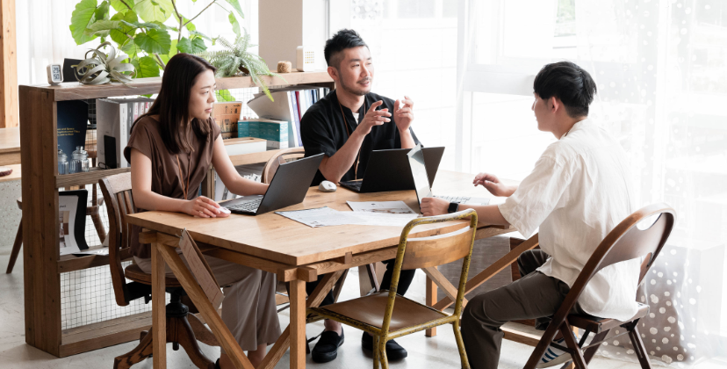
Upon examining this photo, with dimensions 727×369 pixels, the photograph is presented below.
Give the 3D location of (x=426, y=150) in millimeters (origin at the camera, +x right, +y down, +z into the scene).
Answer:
(237, -127, 2760)

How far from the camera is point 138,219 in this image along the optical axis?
2.38 meters

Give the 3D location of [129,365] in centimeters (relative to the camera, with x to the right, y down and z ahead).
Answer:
(-89, 69, 280)

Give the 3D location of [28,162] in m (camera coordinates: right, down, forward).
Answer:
(-1.39, -0.09, 3.04)

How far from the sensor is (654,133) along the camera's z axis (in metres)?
3.00

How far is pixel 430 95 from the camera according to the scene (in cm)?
393

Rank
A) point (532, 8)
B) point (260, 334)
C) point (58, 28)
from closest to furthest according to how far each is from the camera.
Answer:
point (260, 334) → point (532, 8) → point (58, 28)

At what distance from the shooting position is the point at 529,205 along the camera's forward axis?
2.21 meters

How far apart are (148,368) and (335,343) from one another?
2.52 ft

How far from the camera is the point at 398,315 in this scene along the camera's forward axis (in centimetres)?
231

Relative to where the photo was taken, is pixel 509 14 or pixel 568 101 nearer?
pixel 568 101

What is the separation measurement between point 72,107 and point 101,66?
22 centimetres

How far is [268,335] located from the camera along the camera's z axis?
8.75 feet

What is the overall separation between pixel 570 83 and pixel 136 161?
153cm

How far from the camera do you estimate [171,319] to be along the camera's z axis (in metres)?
2.83

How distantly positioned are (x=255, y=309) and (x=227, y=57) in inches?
55.4

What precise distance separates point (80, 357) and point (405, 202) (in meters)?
1.55

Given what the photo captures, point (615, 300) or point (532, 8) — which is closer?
point (615, 300)

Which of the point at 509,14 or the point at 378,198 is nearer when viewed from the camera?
the point at 378,198

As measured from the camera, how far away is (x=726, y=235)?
114 inches

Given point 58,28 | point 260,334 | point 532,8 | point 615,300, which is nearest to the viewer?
point 615,300

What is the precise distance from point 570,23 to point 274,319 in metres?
1.88

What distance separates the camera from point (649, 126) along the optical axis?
3.01m
